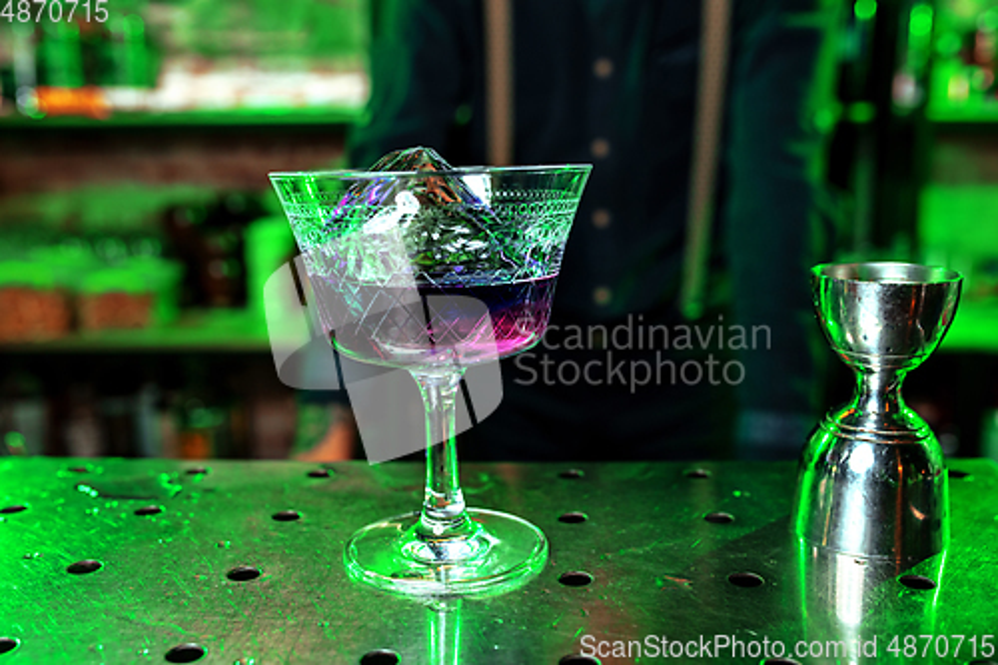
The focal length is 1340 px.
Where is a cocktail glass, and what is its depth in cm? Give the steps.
Location: (436, 326)
Endpoints: (428, 174), (448, 594)
Size in pixels = sqrt((448 - 428)^2 + (594 - 174)^2) = 420 px
True size: about 12.7 cm
Distance = focal length * true size / size in pixels = 1340 * 12.7 / 420 = 40.5 cm
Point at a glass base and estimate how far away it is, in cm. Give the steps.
Location: (448, 556)
Endpoints: (344, 558), (545, 552)
Size in pixels = sqrt((545 - 344)^2 + (558 - 552)^2) = 201 px
True size: about 6.5 cm
Distance = focal length * true size / size in pixels = 1340 * 6.5 / 201 = 43.3 cm
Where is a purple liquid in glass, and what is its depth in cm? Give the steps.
Location: (448, 322)
Endpoints: (332, 334), (549, 312)
Size in pixels = sqrt((549 - 332)^2 + (334 - 312)^2) = 218 px
True size: about 6.6 cm
Distance = focal length * true size / size in pixels = 1340 * 6.6 / 218 = 40.6 cm
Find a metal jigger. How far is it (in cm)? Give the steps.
Location: (877, 426)
Endpoints: (869, 556), (887, 264)
Size in pixels = sqrt((887 - 869)^2 + (556 - 264)^2) = 293 px
True size: about 9.2 cm
Distance = focal length * true size / size in pixels = 1340 * 9.2 / 293 = 42.1 cm
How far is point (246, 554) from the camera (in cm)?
43.5
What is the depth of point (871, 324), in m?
0.41
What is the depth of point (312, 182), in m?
0.39
